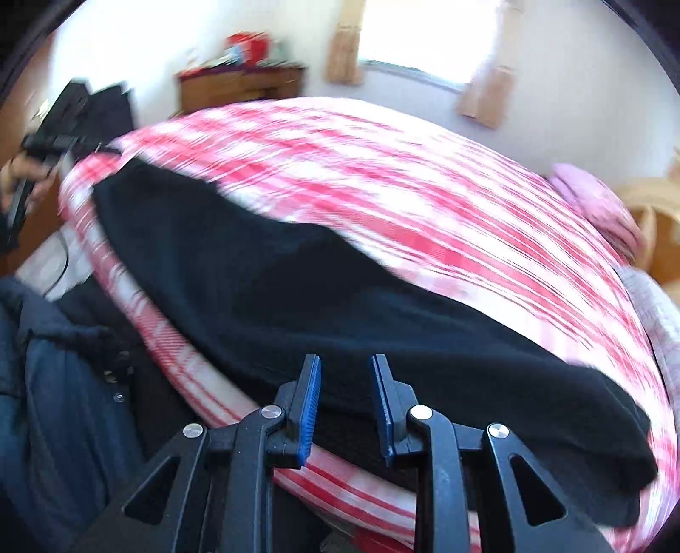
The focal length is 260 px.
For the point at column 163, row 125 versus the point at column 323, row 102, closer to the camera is the point at column 163, row 125.
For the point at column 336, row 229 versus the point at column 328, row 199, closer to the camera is the point at column 336, row 229.
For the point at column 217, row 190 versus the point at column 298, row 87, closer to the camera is the point at column 217, row 190.
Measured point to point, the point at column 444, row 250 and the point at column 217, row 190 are 11.5 inches apart.
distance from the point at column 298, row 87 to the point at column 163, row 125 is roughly 86.9 inches
